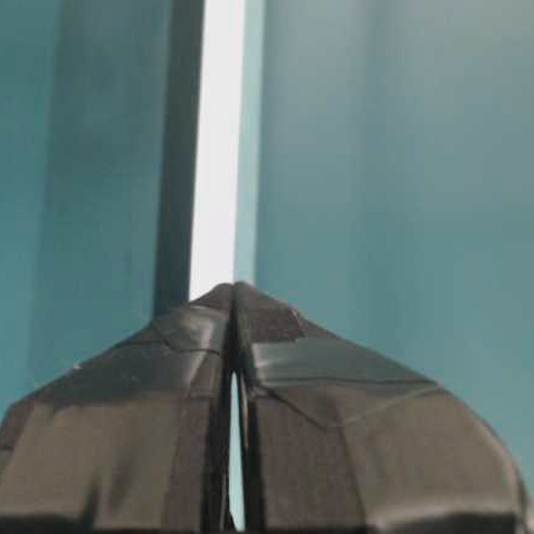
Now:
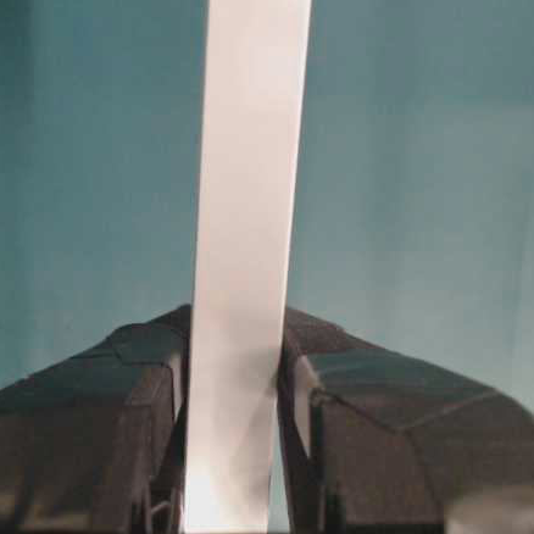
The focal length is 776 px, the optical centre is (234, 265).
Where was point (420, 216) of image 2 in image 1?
[426, 285]
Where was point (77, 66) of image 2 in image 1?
out of view
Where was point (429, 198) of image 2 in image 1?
[437, 260]
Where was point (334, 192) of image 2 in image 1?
[308, 251]
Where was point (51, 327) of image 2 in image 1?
out of view
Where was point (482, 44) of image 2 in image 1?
[486, 68]
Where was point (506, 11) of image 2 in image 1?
[511, 31]
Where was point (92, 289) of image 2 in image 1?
out of view
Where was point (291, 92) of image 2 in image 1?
moved
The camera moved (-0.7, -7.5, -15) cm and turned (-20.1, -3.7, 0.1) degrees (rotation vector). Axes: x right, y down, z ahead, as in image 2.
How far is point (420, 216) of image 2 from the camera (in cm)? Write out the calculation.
In image 1: (426, 285)
Lens distortion: small
With the camera's turn undone = (426, 285) rotated by (20.1, 3.7, -0.1) degrees = (493, 1)
Parallax in y = 1 - 216 = -215 px
Pixels from centre = 1 - 265 = -264 px
Depth = (focal length * move down - pixels from centre * move ahead) / parallax = (776 * (-7.5) - (-264) * (-15)) / (-215) = (-5820 - 3960) / (-215) = -9780 / (-215) = 45.5 cm
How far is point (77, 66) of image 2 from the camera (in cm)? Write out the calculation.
In image 1: out of view, so can't triangulate
Estimated depth ≈ 43.9 cm
